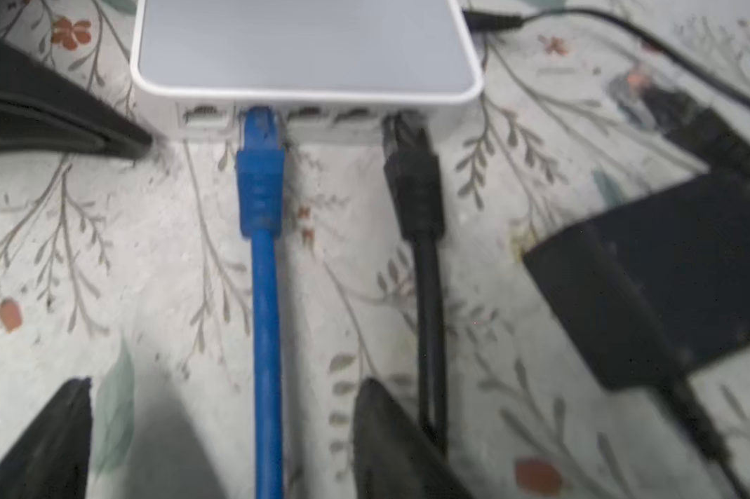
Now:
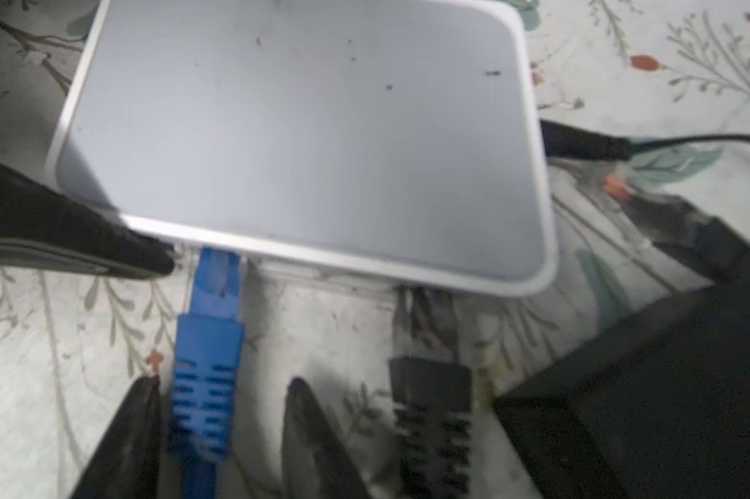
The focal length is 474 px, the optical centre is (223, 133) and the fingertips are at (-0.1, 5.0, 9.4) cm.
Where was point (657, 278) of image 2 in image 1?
[651, 185]
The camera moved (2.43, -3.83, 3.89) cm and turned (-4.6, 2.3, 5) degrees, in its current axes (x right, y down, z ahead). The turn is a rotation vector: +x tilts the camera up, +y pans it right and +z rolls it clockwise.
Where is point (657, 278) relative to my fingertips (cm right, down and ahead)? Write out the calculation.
Same point in image 1: (651, 185)
Lens distortion: small
With the camera's turn undone = (651, 185) rotated by (4.6, -2.3, -5) degrees = (618, 110)
Parallax in y = 110 - 278 = -168 px
Pixels from centre = 110 - 133 = -23 px
Depth = (focal length * move down - pixels from centre * move ahead) / parallax = (474 * (-3.83) - (-23) * 3.89) / (-168) = (-1815.42 - (-89.47)) / (-168) = -1725.95 / (-168) = 10.3 cm
Right of the camera: about 9.5 cm
Down from the camera: about 3.0 cm
Offset = (right, down, depth) - fingertips = (9.5, 3.0, 10.3) - (-0.1, 5.0, 9.4) = (9.6, -2.0, 0.9) cm
Between the fingers? no
